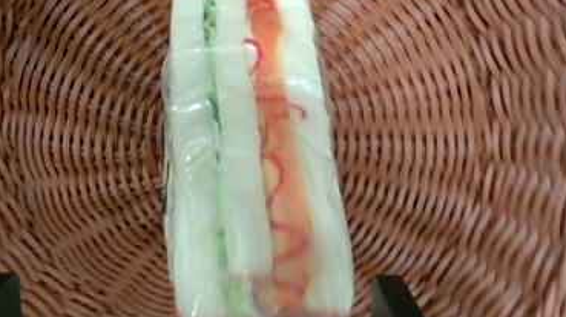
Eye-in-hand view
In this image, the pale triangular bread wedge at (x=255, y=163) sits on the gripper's right.
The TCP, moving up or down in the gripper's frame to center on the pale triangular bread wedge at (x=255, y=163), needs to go 0.03 metres up.
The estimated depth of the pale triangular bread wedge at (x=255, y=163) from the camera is 0.17 metres.
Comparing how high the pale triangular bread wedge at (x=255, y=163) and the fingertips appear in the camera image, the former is higher.
